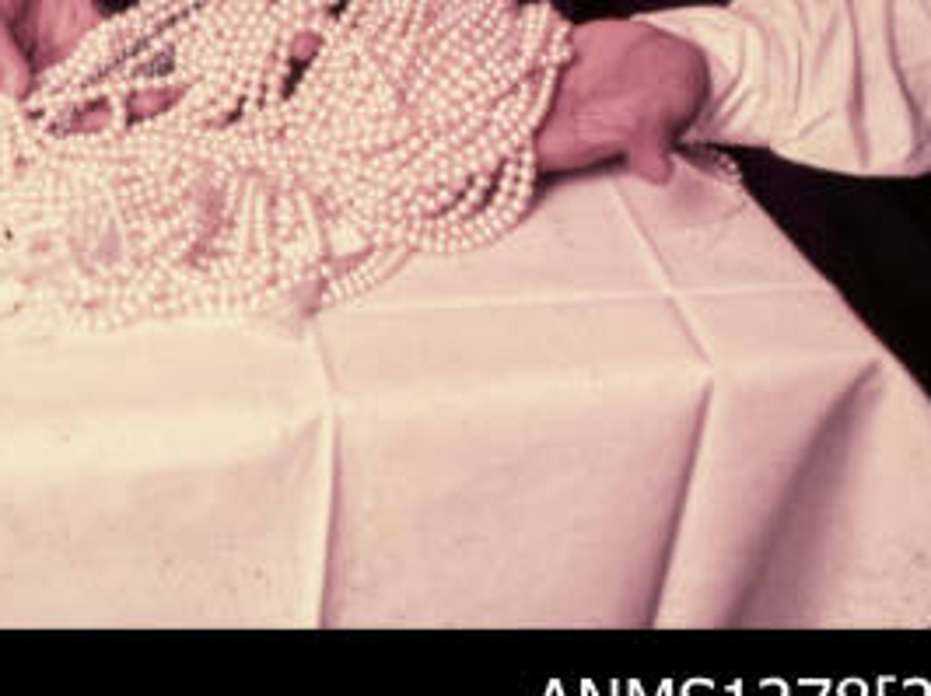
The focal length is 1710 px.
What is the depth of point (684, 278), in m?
0.837
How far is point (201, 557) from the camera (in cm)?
77.6
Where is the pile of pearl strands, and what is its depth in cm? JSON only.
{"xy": [253, 138], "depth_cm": 85.7}
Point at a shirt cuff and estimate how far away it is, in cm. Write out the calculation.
Pixel: (726, 75)
Edge pixels: (694, 8), (754, 145)
Size in the image = √((754 - 694)² + (145 - 8)²) = 150 px
Real size ≈ 8.4 cm
Depth = focal length · real size / size in the image = 1710 · 8.4 / 150 = 95.8 cm
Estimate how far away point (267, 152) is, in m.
0.850
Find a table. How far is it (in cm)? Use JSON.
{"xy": [211, 435], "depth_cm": 75.0}
